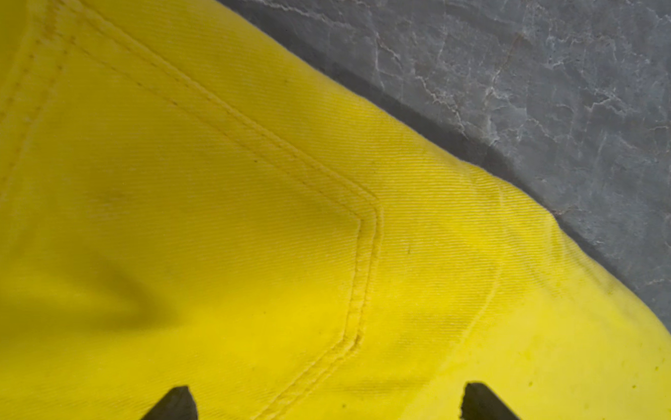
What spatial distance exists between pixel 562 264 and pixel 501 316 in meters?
0.04

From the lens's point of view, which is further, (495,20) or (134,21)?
(495,20)

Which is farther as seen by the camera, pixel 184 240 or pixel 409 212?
pixel 409 212

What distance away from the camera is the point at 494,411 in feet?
0.27

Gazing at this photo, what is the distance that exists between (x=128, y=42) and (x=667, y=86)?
0.34 m

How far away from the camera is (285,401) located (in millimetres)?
142

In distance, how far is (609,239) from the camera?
260 mm

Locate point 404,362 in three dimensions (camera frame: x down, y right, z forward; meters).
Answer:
(0.065, 0.031, 0.155)

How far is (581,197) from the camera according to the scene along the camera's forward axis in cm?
23.8

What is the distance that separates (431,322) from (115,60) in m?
0.15

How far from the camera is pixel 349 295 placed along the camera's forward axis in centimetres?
13.9

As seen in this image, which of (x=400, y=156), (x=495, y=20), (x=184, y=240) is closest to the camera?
(x=184, y=240)

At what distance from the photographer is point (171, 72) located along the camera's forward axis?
0.10 metres

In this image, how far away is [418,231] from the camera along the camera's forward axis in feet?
0.47

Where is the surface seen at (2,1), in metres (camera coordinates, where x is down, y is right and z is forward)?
(-0.047, -0.081, 0.079)

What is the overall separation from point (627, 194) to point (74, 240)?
33.4 centimetres

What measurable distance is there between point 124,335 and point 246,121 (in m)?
0.08

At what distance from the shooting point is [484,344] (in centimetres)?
16.7

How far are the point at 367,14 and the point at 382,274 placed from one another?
0.349 ft

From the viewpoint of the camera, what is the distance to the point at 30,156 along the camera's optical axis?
0.288ft

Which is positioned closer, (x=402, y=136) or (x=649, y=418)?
(x=402, y=136)

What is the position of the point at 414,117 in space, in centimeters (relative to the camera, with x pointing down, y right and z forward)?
(-4.3, 3.8, 17.1)

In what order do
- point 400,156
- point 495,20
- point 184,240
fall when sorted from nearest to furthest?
point 184,240
point 400,156
point 495,20
